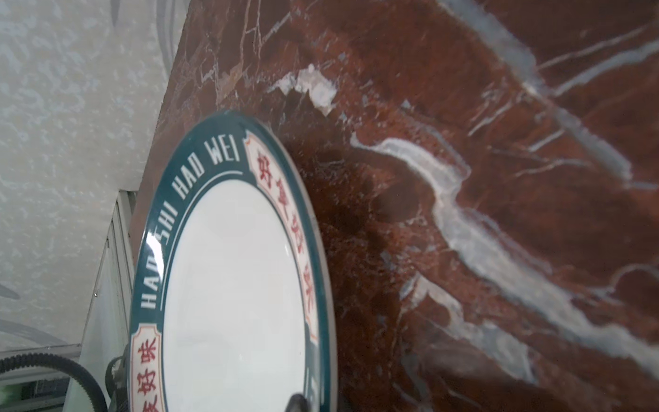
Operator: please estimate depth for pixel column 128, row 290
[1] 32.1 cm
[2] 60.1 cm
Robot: [1] 32.1 cm
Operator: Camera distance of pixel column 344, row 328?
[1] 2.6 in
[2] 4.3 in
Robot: [2] 4.3 in
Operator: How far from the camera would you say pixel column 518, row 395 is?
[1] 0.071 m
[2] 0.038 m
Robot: [1] 0.071 m
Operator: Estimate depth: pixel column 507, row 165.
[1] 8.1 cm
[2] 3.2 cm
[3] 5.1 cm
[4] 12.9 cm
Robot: [1] 8.1 cm
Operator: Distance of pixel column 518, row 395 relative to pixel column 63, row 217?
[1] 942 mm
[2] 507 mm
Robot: [2] 507 mm
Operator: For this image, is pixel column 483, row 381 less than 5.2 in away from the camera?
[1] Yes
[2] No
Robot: [1] Yes
